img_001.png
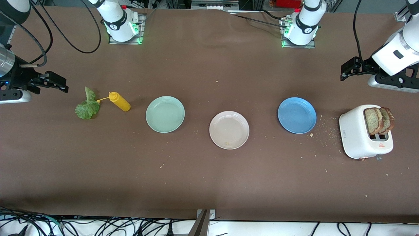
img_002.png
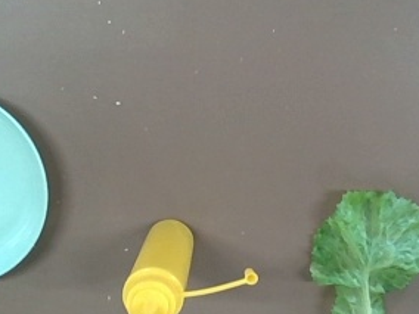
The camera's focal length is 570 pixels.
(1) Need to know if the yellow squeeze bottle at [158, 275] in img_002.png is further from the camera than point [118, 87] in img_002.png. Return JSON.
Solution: {"estimate": false}
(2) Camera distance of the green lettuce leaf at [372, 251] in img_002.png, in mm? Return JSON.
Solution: {"estimate_mm": 551}
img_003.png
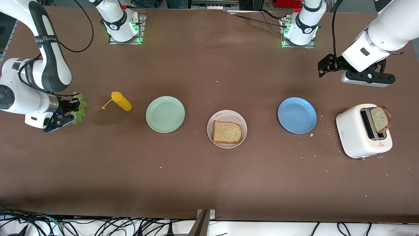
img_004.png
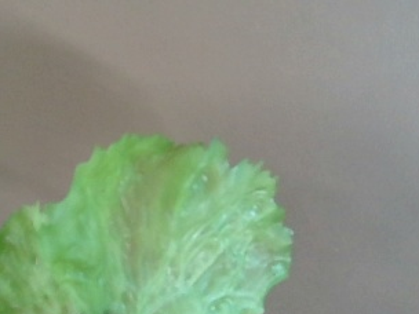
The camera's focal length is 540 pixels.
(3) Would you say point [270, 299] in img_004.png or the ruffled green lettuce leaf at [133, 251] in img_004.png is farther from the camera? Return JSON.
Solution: {"estimate": "point [270, 299] in img_004.png"}
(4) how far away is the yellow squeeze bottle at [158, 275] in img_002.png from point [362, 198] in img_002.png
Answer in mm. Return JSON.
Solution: {"estimate_mm": 226}
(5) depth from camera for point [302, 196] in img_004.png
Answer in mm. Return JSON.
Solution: {"estimate_mm": 306}
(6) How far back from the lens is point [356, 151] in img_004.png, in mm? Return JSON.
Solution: {"estimate_mm": 298}
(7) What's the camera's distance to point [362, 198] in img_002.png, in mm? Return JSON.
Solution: {"estimate_mm": 552}
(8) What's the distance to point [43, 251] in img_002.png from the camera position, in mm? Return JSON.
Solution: {"estimate_mm": 591}
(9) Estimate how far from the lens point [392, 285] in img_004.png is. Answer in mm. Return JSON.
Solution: {"estimate_mm": 332}
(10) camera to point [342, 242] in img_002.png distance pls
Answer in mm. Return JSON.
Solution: {"estimate_mm": 561}
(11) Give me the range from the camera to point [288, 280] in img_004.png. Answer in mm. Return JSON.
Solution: {"estimate_mm": 327}
